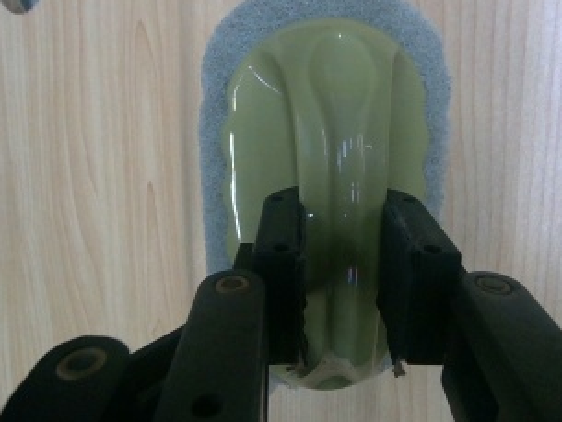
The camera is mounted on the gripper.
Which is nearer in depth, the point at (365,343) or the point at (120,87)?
the point at (365,343)
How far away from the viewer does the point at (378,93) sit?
around 0.09 metres
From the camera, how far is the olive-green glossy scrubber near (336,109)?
around 0.09 metres
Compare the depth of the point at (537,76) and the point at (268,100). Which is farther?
the point at (537,76)
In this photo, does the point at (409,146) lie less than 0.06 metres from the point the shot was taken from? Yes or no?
no
